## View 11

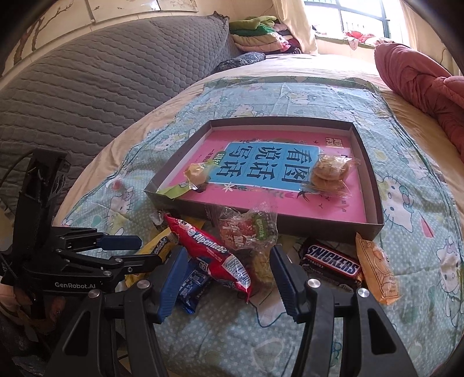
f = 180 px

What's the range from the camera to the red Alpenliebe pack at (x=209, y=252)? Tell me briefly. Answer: I'd say 152 mm.
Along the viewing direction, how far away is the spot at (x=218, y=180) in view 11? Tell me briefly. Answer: I'd say 265 mm.
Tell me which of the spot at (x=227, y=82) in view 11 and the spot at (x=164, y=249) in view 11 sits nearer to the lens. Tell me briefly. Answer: The spot at (x=164, y=249) in view 11 is closest.
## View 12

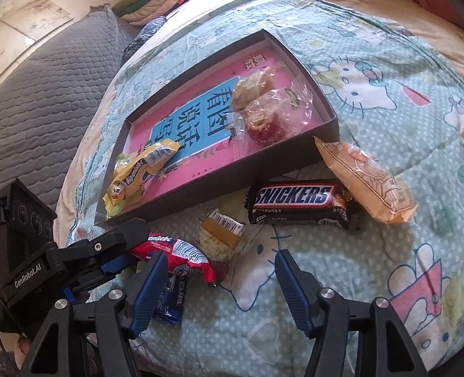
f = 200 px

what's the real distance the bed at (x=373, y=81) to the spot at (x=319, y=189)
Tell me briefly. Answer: Around 151 mm, point to point.
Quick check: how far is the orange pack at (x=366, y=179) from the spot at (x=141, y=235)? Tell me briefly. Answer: Estimated: 150 mm.
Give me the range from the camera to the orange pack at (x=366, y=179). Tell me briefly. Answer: Estimated at 97 mm.
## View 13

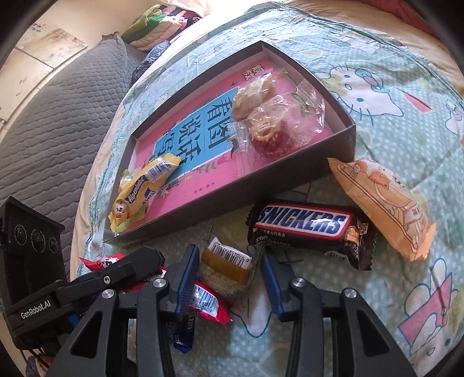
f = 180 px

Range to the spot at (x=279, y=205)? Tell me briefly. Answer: Maybe 111 mm.
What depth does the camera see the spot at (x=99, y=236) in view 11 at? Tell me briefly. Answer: That's 172 mm.
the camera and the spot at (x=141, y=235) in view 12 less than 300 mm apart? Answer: yep
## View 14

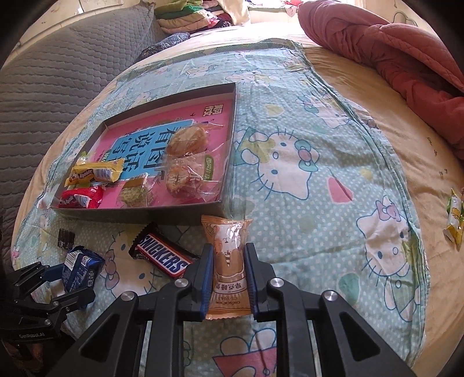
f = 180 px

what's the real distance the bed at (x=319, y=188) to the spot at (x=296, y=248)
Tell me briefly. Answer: approx 69 mm
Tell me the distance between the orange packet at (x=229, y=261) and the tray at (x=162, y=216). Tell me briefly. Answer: Looks like 76 mm.
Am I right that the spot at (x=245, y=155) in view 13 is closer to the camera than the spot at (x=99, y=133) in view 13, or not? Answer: yep
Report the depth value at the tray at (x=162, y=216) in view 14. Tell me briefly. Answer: The tray at (x=162, y=216) in view 14 sits about 149 mm away.
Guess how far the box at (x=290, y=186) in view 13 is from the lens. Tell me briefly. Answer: Around 121 mm.
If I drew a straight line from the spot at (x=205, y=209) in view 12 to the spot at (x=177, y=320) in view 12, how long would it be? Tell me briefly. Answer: I'd say 104 mm.
